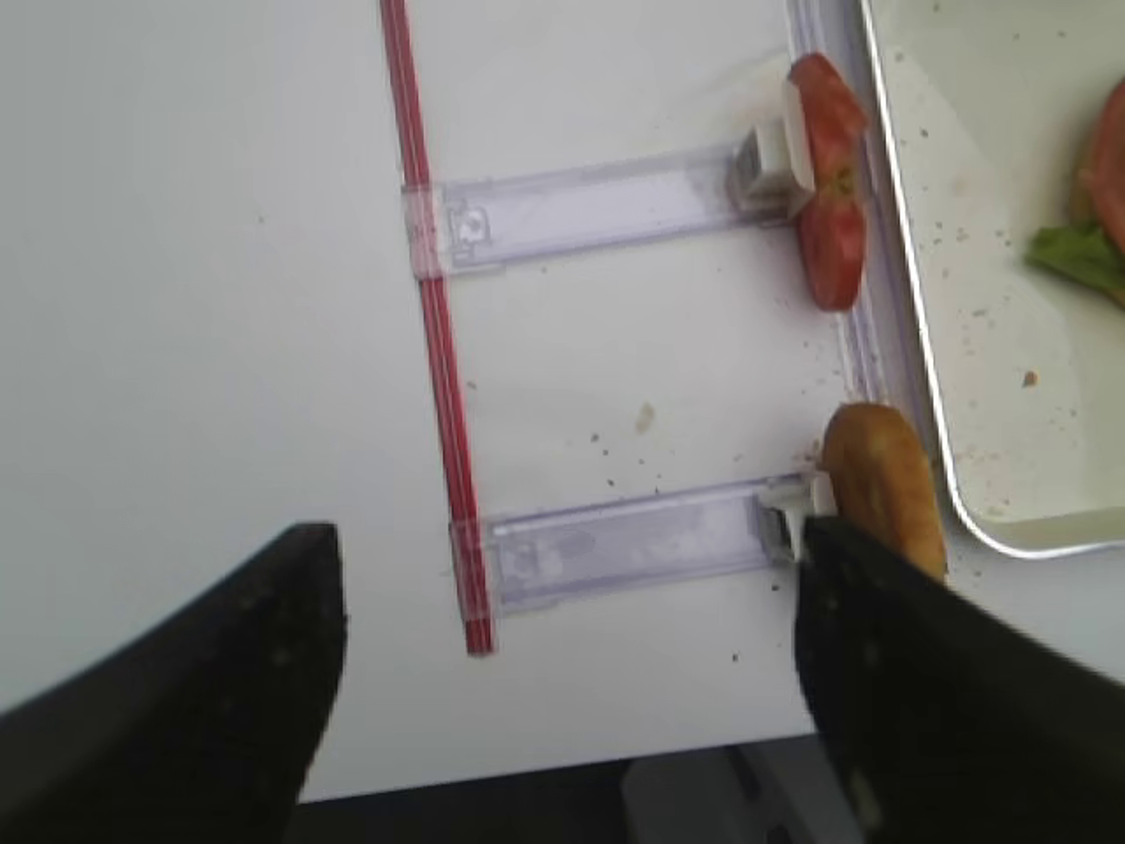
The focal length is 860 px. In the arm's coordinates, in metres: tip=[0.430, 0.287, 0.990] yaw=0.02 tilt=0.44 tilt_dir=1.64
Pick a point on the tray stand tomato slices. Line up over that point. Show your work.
Tray stand tomato slices: at (832, 203)
Going straight down, the gripper lands at: (574, 488)
Offset right in the image ≈ 0.090 m
Offset up in the image ≈ 0.101 m
Image right, in the arm's axes = (cos(yaw), sin(yaw)) = (cos(0.02), sin(0.02)) = (1.000, 0.020)
Image up, in the arm's axes = (-sin(yaw), cos(yaw)) = (-0.020, 1.000)
Move = offset right * image right + offset up * image up = 0.090 * (1.000, 0.020) + 0.101 * (-0.020, 1.000) = (0.088, 0.103) m
New position = tip + move = (0.430, 0.287) + (0.088, 0.103) = (0.518, 0.390) m
Length of the move = sqrt(0.088^2 + 0.103^2) = 0.135 m
Lined up before the move (within 0.02 m)? 0.135 >= 0.02, so no
